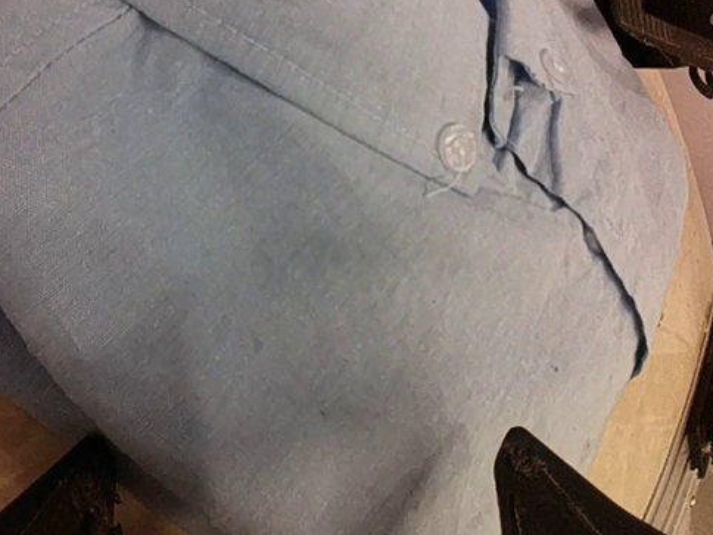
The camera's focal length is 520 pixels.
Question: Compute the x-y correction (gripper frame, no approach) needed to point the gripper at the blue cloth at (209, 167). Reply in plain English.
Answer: The sideways and vertical offset from the gripper's axis to the blue cloth at (209, 167) is 18 mm left and 50 mm up.

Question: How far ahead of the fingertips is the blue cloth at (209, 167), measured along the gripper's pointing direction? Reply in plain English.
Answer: Measured along the approach axis, the fingertips are short of the blue cloth at (209, 167) by 31 mm.

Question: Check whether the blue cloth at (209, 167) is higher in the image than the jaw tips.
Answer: Yes.

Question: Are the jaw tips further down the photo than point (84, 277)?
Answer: Yes.

